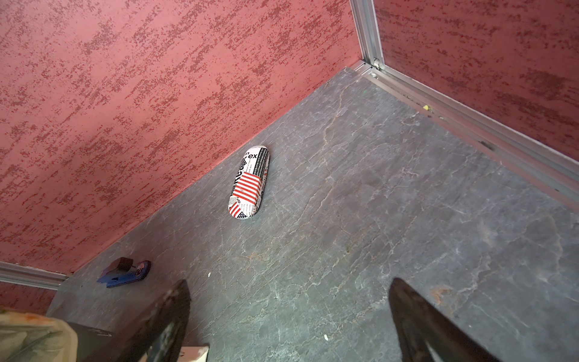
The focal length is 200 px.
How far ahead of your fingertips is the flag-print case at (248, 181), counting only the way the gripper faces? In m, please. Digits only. 0.293
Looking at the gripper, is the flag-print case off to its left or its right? left
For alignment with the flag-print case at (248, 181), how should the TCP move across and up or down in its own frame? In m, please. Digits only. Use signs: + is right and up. (-0.077, -0.098)
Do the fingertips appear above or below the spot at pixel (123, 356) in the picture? above
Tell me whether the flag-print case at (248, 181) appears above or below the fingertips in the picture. above
